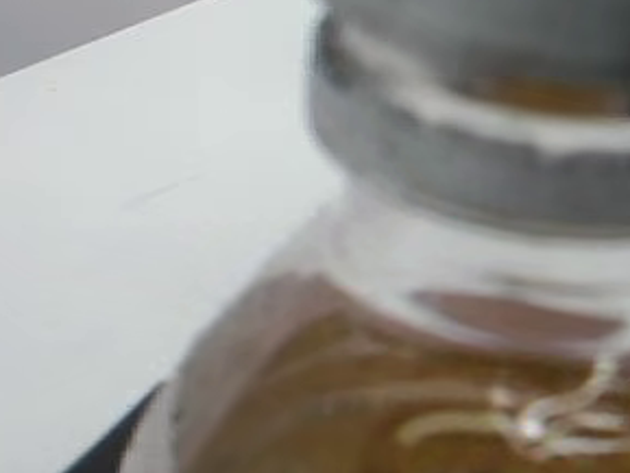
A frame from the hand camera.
[request] Verify: pixel [140, 57] has smaller depth from the camera than pixel [229, 216]. (Y/N)
[reply] N
[request] how much further is pixel [249, 129] than pixel [138, 269] from the cam
[reply] 3.9 in
[request] Between pixel [53, 454] and pixel [317, 142], which is further from where the shot was taken?
[reply] pixel [317, 142]
[request] How far into the scene is pixel [179, 343], counting from the camera?
[reply] 14.5 in
[request] What's the length of the vector from pixel [317, 142] to pixel [140, 57]?
[reply] 6.2 in
